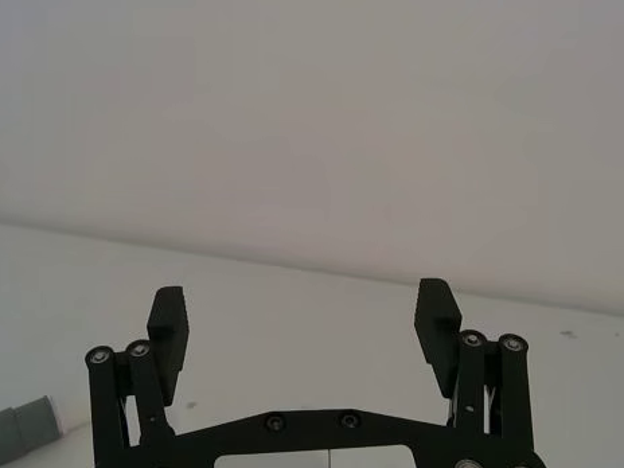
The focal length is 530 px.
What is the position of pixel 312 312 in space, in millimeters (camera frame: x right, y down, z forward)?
(0, 62, 414)

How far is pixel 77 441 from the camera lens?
26.8 cm

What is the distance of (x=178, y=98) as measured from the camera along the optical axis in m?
0.410

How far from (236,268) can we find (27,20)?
9.96 inches

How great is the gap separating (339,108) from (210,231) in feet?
0.533

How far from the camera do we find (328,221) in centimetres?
44.8

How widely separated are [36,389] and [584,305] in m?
0.413

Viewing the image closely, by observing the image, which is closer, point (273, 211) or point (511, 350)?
point (511, 350)

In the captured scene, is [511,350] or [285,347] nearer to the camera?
[511,350]

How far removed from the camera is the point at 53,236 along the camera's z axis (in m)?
0.459

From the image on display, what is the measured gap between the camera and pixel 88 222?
1.580 ft

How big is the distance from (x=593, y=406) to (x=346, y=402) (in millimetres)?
162

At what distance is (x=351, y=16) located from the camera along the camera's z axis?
36.2 centimetres

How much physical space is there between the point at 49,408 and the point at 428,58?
319mm

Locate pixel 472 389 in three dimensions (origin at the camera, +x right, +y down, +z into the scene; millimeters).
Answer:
(41, 40, 138)

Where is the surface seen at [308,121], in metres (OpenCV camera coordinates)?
(-0.003, -0.086, 0.406)

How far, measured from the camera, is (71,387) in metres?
0.319

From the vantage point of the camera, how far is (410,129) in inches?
15.62

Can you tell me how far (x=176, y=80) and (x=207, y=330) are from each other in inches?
7.56

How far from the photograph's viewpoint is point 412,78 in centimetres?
37.7
